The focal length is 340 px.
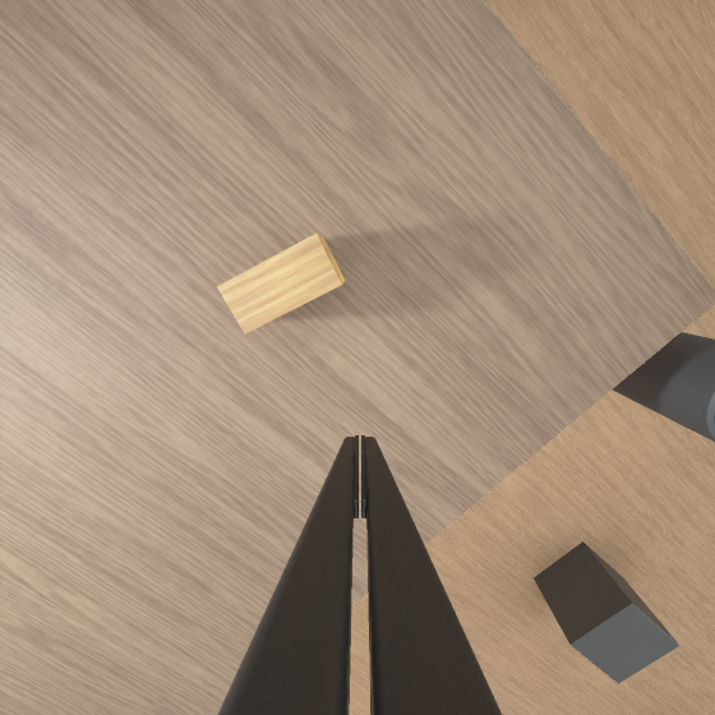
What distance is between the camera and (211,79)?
0.245 m

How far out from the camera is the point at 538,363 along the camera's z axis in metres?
0.302

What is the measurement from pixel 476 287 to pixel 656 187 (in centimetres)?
104.9

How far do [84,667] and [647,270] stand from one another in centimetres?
72.1

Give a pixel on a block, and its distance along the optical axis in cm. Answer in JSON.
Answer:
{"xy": [281, 284], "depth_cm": 23.1}

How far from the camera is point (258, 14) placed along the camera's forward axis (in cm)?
23.5

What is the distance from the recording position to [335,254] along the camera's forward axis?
0.278 metres

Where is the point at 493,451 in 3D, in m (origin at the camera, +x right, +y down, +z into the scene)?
(0.129, 0.089, 0.326)

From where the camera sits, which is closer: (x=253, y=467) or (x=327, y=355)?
(x=327, y=355)

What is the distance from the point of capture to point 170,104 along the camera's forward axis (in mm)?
250

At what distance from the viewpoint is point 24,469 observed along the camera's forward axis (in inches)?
13.09

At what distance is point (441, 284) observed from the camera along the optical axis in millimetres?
284

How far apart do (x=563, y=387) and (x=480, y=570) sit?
1.280 metres

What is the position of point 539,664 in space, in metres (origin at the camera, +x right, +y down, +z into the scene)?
(0.755, 1.274, 1.421)

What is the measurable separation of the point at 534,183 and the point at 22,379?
46.5 cm

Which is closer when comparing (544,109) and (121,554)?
(544,109)

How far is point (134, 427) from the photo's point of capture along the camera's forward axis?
1.049 feet

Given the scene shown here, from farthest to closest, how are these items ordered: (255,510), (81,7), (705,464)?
(705,464) → (255,510) → (81,7)
